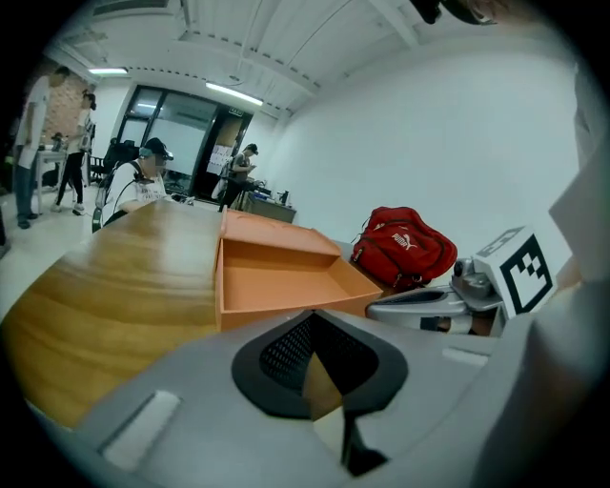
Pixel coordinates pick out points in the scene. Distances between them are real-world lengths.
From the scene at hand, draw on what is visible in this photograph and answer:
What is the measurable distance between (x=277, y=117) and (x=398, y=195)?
12.152 feet

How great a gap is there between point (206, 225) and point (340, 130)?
4.818ft

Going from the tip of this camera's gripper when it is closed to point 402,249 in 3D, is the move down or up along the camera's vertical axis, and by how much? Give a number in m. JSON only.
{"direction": "up", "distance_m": 0.035}

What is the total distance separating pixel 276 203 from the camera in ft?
4.759

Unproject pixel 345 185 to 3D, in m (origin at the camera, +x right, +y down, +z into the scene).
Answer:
(0.293, -0.445, 1.039)

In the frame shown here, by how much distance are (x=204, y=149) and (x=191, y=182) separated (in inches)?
34.47

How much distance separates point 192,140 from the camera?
2.414 m

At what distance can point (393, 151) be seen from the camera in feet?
2.409

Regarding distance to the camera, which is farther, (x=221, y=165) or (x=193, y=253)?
(x=221, y=165)

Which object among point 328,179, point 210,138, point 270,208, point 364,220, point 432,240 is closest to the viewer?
point 432,240

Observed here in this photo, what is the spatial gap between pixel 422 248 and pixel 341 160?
1010 millimetres

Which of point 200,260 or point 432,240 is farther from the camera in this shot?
point 432,240

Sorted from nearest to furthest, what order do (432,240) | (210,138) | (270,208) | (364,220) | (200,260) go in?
(200,260) < (432,240) < (364,220) < (270,208) < (210,138)

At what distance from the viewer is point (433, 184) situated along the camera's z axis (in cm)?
54.3

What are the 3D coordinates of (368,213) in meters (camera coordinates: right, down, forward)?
(0.384, -0.185, 0.854)

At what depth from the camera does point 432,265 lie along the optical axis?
38.3 centimetres

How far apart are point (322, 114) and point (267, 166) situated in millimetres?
1853

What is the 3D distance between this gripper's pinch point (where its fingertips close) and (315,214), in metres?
1.217

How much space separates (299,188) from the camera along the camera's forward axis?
1604 millimetres

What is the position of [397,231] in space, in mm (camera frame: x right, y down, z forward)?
(320, -43, 459)

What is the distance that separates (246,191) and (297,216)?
1.224 metres

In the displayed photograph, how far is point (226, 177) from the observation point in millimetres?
2026

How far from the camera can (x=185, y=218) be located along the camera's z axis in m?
0.329

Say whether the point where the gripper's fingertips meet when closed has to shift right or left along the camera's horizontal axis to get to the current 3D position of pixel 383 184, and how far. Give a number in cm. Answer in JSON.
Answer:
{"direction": "right", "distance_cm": 45.8}

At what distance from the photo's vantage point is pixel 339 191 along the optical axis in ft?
3.554

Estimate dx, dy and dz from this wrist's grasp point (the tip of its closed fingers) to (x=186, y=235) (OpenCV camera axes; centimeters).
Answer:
(-27.5, -7.0, 15.4)

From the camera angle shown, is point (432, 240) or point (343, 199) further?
point (343, 199)
